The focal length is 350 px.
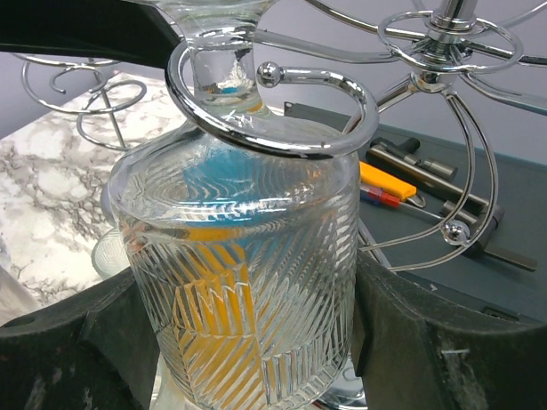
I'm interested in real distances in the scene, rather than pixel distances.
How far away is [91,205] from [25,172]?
16.3 cm

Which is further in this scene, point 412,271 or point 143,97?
point 143,97

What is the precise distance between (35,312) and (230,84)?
73 mm

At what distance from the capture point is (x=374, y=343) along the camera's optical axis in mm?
106

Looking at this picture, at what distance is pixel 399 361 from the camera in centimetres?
8.4

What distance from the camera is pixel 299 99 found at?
0.681 m

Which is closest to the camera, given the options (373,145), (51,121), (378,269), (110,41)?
(378,269)

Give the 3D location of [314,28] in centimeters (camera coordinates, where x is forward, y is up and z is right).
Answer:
(59.1, 30.0, 6.9)

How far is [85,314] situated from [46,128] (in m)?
0.745

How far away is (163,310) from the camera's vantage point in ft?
0.276

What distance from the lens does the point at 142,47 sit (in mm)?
140

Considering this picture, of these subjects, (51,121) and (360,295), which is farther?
(51,121)

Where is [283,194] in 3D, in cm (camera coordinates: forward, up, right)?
(7.2, 0.2, 0.2)

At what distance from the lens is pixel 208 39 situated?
0.078 meters

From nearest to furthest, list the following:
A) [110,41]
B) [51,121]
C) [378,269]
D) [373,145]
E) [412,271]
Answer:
1. [378,269]
2. [110,41]
3. [412,271]
4. [373,145]
5. [51,121]

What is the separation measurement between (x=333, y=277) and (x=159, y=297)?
0.140ft

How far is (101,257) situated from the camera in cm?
32.7

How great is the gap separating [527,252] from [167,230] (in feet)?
1.536

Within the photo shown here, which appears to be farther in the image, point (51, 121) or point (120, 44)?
point (51, 121)

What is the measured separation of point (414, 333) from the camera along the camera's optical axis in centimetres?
7.5

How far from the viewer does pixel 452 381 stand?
0.060 meters

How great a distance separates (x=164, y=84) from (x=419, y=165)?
0.601 m

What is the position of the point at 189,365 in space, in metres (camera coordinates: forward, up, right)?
(0.091, -0.042, -0.022)
